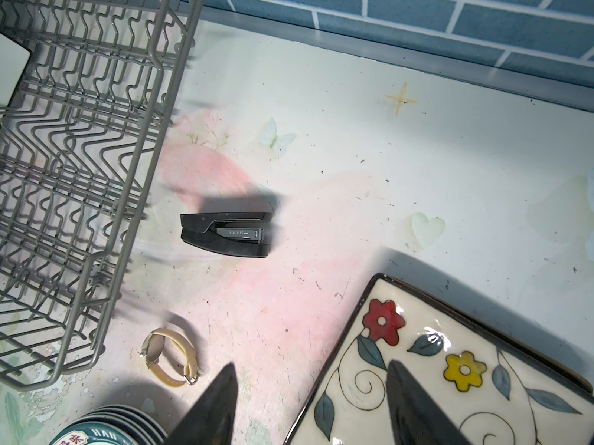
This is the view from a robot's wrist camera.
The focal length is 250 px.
**Question:** How much farther away does the surface at column 112, row 366 sit than the surface at column 548, row 296? In centimetres, please. Reply in plain English.
**Answer:** The surface at column 112, row 366 is more remote from the camera than the surface at column 548, row 296 by 9.2 centimetres.

**Question:** Is the surface at column 475, row 29 set back farther from the camera than the surface at column 44, row 287? Yes or no?
**Answer:** no

**Question:** So which is further, the surface at column 458, row 220 or the surface at column 27, row 307? Reply in plain English.
**Answer:** Given the surface at column 458, row 220 and the surface at column 27, row 307, the farther one from the lens is the surface at column 27, row 307.

